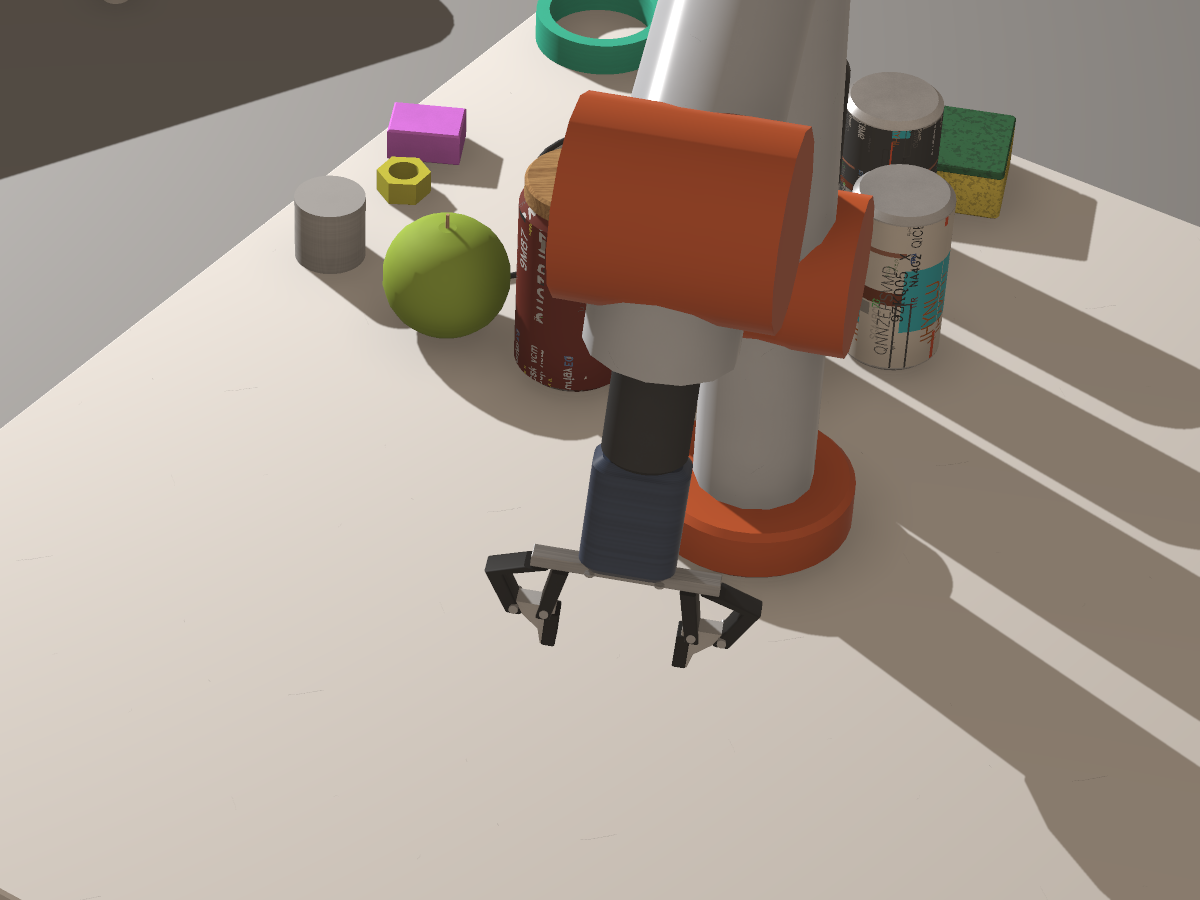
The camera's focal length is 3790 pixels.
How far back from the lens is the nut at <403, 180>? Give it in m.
2.57

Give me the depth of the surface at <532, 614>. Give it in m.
1.84

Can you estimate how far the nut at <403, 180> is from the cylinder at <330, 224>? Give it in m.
0.10

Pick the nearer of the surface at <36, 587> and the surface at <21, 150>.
surface at <36, 587>

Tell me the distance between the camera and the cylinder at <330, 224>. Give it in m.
2.49

